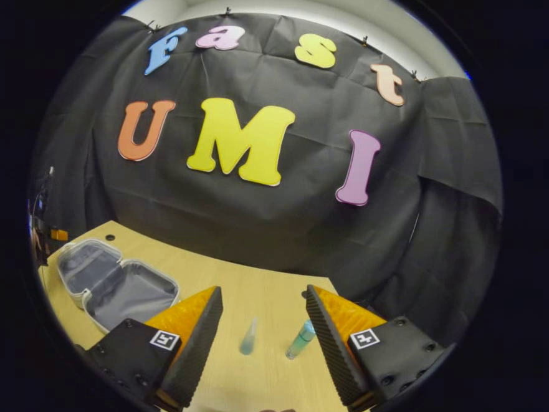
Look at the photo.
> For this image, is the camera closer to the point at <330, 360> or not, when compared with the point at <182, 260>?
Yes
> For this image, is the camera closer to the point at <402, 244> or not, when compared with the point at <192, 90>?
No
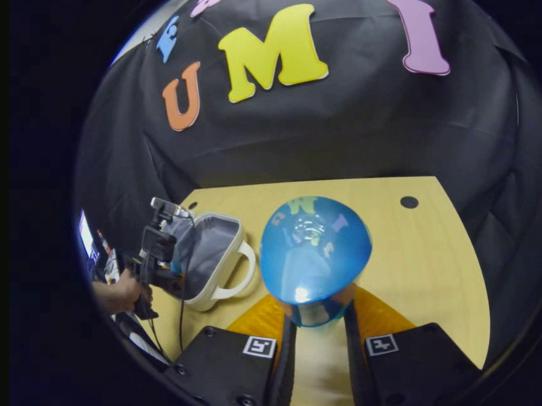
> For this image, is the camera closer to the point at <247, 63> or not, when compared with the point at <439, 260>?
No
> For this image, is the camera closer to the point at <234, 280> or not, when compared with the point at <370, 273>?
No
